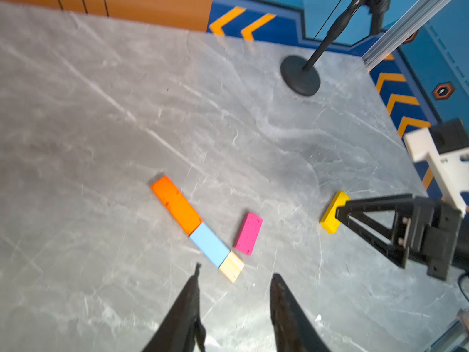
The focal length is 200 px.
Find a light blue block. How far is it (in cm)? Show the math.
Pixel: (212, 246)
Endpoints: (195, 229), (224, 259)
Size in pixels = √((224 - 195)² + (259 - 229)²) = 42 px
Physical size ≈ 6.0 cm
Distance = focal length × physical size / size in pixels = 200 × 6.0 / 42 = 28.6 cm
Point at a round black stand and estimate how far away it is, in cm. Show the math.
Pixel: (304, 81)
Endpoints: (284, 58), (316, 92)
Size in pixels = √((316 - 284)² + (92 - 58)²) = 47 px
Physical size ≈ 11.4 cm
Distance = focal length × physical size / size in pixels = 200 × 11.4 / 47 = 48.5 cm
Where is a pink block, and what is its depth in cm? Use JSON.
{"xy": [245, 241], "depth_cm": 31.5}
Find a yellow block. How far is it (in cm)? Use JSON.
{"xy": [329, 222], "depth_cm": 38.6}
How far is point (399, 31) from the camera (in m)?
0.604
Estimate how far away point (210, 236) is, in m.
0.299
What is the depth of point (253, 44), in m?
0.501
